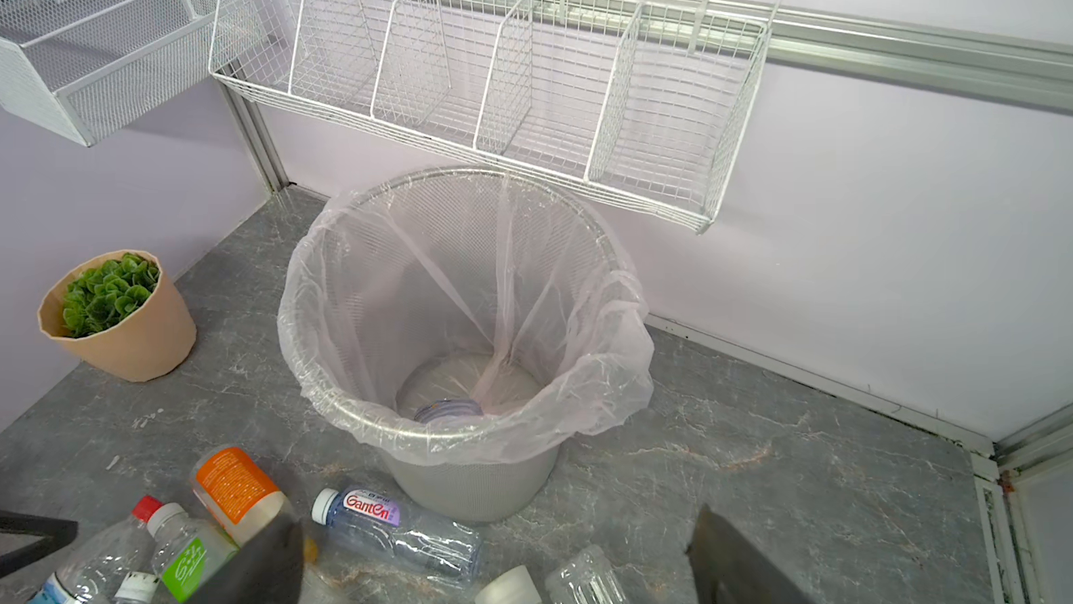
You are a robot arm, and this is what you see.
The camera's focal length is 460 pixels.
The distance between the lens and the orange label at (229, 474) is 487 mm.
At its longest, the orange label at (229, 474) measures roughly 70 mm.
